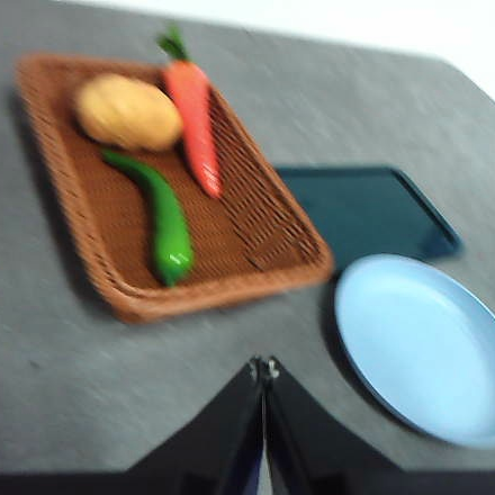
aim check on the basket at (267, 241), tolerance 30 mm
no
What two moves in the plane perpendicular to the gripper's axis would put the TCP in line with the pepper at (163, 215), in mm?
It's 80 mm left and 30 mm down.
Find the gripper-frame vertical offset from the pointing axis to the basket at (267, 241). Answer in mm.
The gripper should go 62 mm down.
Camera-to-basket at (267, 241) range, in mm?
Approximately 452 mm.
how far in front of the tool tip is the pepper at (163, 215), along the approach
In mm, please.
Something like 283 mm.
